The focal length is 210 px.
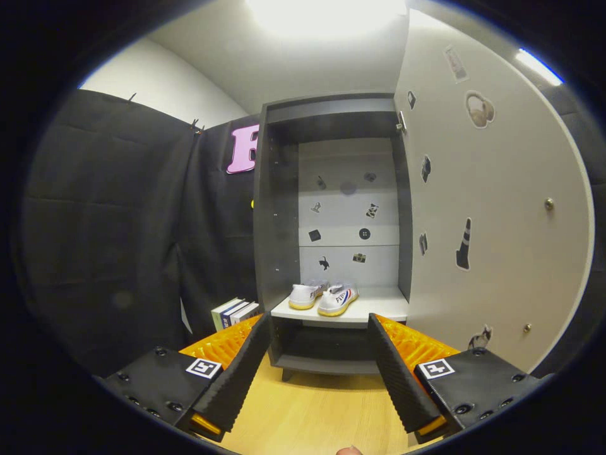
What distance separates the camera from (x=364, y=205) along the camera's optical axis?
671 mm

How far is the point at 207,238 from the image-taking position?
2.991 feet

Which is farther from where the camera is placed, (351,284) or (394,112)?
(351,284)

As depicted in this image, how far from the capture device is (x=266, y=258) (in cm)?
48.4

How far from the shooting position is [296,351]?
499 mm

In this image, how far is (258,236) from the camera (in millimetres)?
459

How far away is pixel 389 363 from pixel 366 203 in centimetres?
63.5

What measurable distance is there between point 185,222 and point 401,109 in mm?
1046

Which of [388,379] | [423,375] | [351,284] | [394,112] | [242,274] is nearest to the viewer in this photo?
[423,375]

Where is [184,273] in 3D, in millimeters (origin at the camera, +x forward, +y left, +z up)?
(906, 608, -255)

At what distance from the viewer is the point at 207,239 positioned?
912 mm

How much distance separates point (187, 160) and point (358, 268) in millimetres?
1118

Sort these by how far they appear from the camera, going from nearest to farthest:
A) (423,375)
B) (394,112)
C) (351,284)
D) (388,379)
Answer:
1. (423,375)
2. (388,379)
3. (394,112)
4. (351,284)

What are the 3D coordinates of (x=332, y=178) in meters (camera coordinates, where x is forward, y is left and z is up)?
(0.708, -0.103, 0.199)

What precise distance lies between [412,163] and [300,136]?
1.372 feet

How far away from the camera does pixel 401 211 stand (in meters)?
0.583

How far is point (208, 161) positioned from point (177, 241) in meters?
0.508

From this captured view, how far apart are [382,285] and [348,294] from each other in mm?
205

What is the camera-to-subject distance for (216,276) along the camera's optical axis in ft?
2.946

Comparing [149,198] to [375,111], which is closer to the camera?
[375,111]

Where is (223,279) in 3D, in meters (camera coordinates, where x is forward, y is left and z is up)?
(0.888, 0.377, -0.271)

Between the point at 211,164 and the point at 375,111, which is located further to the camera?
the point at 211,164

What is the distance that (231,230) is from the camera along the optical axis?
2.943 feet
